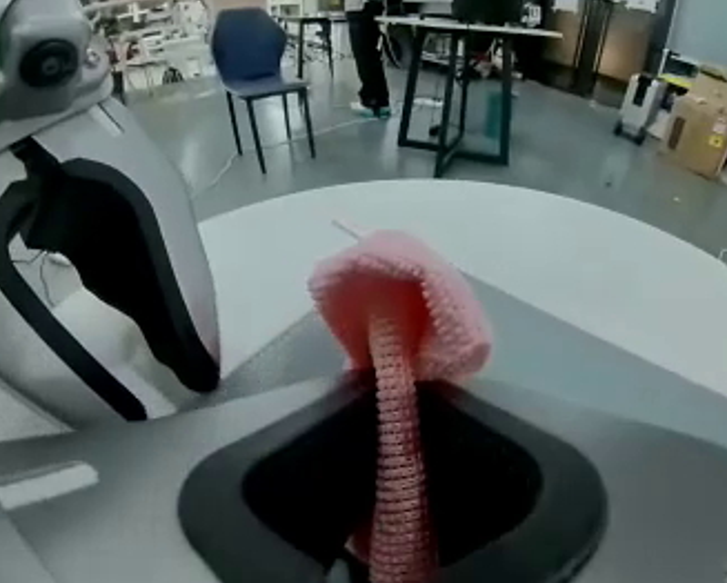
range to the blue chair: 1.61 meters
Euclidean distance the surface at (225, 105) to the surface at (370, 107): 1.38 meters
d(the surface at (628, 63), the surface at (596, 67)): 0.38 meters
